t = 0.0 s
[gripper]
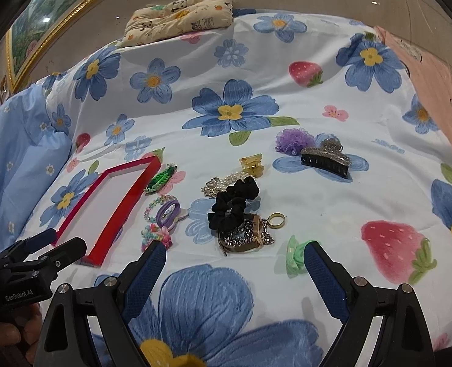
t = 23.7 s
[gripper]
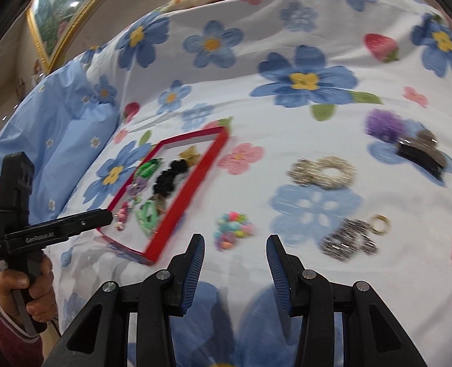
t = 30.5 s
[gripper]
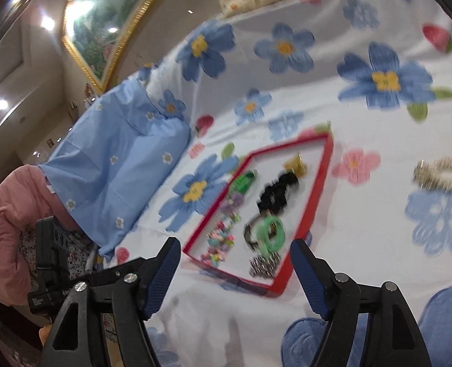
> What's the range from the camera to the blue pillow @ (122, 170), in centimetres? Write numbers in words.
Seventy-three centimetres.
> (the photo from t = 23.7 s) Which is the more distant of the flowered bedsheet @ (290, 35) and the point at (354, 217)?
The flowered bedsheet @ (290, 35).
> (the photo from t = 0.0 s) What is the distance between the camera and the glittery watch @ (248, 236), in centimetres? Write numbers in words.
Twenty-two centimetres.
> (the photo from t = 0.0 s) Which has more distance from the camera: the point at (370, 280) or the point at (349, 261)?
The point at (349, 261).
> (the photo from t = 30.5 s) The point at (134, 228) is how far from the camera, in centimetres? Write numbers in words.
Sixty centimetres.
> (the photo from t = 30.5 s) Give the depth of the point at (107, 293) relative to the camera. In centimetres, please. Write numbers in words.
Seven centimetres.
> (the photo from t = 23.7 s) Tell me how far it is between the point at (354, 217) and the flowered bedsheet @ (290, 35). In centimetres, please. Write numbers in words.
Fifty-one centimetres.
